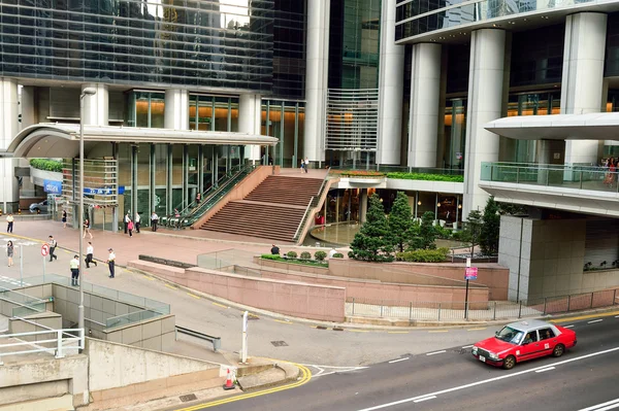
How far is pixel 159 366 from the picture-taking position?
20359 mm

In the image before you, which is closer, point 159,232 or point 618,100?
point 159,232

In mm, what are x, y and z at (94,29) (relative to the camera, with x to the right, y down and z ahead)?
(-18561, -15223, 56125)

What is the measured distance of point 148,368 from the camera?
20.1m

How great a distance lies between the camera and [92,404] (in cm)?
1903

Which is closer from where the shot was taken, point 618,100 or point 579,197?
point 579,197

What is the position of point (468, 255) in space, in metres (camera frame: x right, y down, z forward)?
(8.79, 2.79, 35.88)

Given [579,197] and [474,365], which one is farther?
[579,197]

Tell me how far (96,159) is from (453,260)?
24675mm

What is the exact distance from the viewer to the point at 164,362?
806 inches

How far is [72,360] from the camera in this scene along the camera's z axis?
1875 cm

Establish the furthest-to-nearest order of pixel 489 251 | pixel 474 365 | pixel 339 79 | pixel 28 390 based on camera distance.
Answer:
1. pixel 339 79
2. pixel 489 251
3. pixel 474 365
4. pixel 28 390

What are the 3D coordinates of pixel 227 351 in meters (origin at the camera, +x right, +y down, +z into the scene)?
(-2.99, 5.34, 23.69)

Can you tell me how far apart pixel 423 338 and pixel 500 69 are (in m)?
29.4

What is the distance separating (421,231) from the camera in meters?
36.7

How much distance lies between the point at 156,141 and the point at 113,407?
92.0 feet

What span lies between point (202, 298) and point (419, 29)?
3379 cm

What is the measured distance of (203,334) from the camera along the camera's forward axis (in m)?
24.0

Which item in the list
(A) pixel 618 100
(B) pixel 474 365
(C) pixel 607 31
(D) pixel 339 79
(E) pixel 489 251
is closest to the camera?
(B) pixel 474 365

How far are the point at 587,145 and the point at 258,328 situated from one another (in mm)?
26617

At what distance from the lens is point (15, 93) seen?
58.6 metres

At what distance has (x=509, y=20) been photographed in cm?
4550

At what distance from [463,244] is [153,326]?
23.6 m
